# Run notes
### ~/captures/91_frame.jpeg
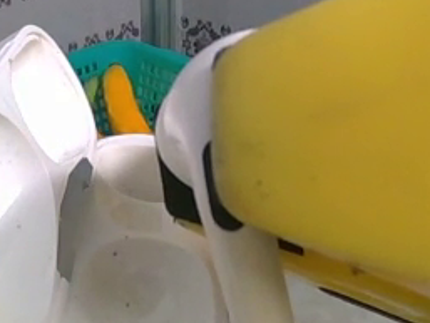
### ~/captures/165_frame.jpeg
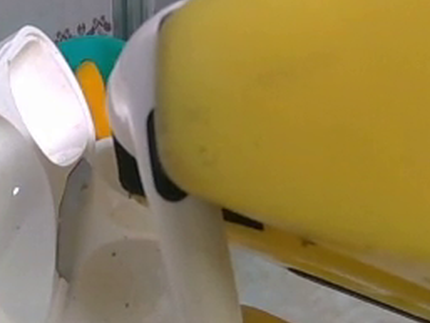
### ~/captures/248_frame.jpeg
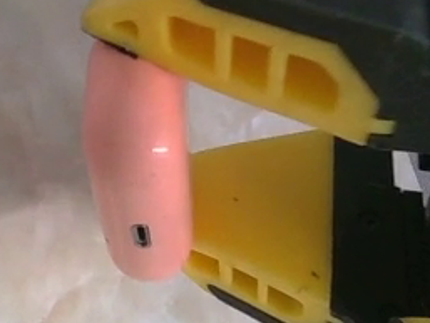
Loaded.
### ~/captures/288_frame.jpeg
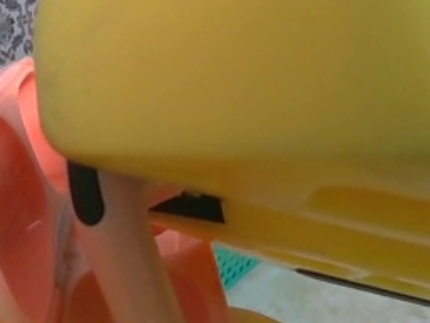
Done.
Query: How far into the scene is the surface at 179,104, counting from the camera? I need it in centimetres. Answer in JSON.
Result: {"estimate_cm": 4.2}
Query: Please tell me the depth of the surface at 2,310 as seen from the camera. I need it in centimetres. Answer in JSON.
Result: {"estimate_cm": 5.3}
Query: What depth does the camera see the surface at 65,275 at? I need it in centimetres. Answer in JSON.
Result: {"estimate_cm": 7.3}
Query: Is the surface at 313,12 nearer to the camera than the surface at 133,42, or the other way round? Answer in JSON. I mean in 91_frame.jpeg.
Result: {"estimate": "surface at 313,12"}
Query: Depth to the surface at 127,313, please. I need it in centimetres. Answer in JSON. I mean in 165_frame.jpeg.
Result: {"estimate_cm": 7.2}
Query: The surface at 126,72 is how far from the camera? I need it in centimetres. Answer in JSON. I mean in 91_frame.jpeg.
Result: {"estimate_cm": 67.1}
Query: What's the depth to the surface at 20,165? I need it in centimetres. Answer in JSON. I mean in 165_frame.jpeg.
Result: {"estimate_cm": 7.5}
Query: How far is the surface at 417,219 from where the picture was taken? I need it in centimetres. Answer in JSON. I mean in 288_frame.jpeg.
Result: {"estimate_cm": 4.7}
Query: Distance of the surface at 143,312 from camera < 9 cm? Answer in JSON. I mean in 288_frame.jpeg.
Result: {"estimate": true}
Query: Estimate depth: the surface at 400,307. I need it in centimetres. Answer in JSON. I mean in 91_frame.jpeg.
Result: {"estimate_cm": 8.4}
